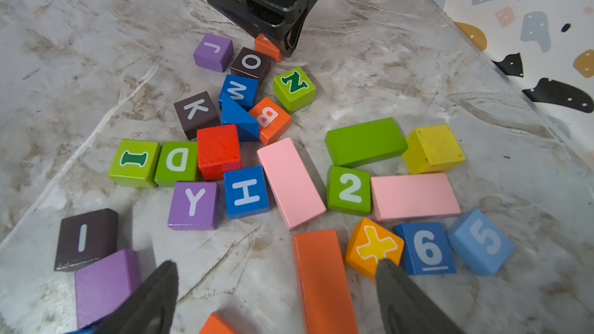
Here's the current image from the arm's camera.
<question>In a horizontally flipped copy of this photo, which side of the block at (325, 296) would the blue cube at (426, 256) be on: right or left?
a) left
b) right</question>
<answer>a</answer>
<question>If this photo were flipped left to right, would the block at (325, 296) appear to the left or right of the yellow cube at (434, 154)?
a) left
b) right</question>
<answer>b</answer>
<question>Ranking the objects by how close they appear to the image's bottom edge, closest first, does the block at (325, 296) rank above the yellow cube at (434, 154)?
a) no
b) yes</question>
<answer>b</answer>
